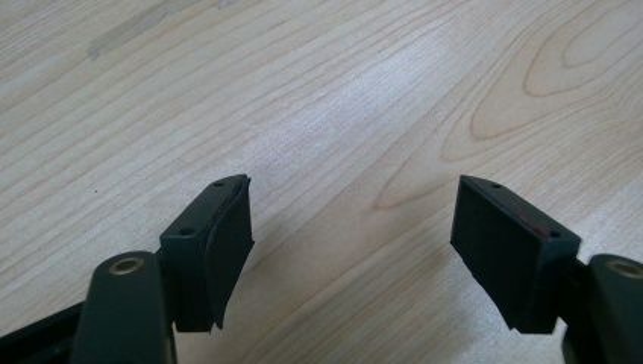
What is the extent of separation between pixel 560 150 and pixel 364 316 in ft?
0.31

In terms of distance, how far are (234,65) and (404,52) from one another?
0.07m

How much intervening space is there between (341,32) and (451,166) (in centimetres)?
7.0

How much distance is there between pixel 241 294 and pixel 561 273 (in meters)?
0.09

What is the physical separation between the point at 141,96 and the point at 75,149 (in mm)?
31

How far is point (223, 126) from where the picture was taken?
125mm

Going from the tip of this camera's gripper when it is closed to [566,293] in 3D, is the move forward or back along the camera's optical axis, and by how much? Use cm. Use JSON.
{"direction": "back", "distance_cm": 5.1}

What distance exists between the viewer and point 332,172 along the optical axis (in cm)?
11.9

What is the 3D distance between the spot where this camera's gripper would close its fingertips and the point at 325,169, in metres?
0.02

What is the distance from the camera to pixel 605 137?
12.2cm

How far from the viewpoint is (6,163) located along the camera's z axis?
0.12 m

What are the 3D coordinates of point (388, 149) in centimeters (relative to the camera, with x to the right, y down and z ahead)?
(2.5, -1.2, 12.1)

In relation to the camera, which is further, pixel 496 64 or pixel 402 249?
pixel 496 64

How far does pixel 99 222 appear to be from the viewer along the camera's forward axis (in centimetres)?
11.5

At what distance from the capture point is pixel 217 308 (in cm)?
7.0

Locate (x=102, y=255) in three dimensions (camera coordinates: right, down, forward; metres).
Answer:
(-0.075, 0.025, 0.111)

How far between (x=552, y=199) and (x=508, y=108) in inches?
1.47

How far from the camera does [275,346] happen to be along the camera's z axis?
0.337ft

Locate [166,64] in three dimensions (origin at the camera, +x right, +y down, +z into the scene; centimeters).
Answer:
(-6.3, -4.8, 13.3)

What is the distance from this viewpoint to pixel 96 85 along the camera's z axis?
0.13 m

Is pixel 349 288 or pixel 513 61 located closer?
pixel 349 288

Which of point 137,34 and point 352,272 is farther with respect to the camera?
point 137,34

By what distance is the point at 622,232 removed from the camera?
0.11m

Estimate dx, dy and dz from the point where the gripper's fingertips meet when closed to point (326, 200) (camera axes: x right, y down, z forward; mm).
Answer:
(-8, -1, 2)

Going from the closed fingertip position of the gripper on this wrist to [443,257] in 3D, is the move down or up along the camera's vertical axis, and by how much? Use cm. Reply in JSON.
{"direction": "down", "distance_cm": 1.8}
